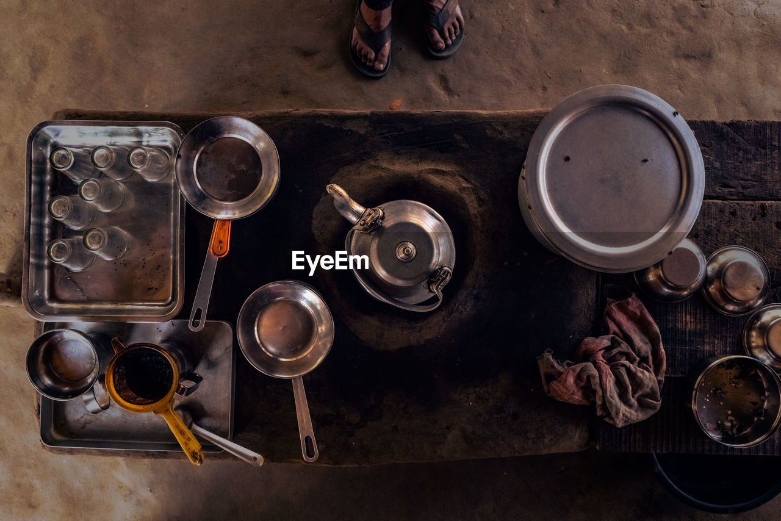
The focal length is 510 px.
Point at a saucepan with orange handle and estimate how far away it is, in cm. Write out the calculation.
Location: (225, 186)
Edge pixels: (198, 329), (237, 117)
Size in the image = √((237 - 198)² + (329 - 117)²) = 216 px
Physical size ≈ 41.7 cm
Depth = focal length · physical size / size in the image = 510 · 41.7 / 216 = 98.5 cm
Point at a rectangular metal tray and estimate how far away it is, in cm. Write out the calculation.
Location: (141, 219)
Edge pixels: (95, 122), (112, 320)
Size in the image = √((112 - 95)² + (320 - 122)²) = 199 px
Physical size ≈ 40.1 cm
Depth = focal length · physical size / size in the image = 510 · 40.1 / 199 = 102.8 cm
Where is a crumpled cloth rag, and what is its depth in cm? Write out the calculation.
Location: (614, 366)
Edge pixels: (568, 402), (658, 330)
Size in the image = √((658 - 568)² + (402 - 330)²) = 115 px
Physical size ≈ 22.0 cm
Depth = focal length · physical size / size in the image = 510 · 22.0 / 115 = 97.6 cm
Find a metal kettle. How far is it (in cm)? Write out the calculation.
Location: (398, 250)
Edge pixels: (334, 184), (440, 303)
Size in the image = √((440 - 334)² + (303 - 184)²) = 159 px
Physical size ≈ 28.4 cm
Depth = focal length · physical size / size in the image = 510 · 28.4 / 159 = 91.1 cm
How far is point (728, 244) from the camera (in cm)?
102.3
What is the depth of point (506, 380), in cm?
101.8
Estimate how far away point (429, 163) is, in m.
1.030
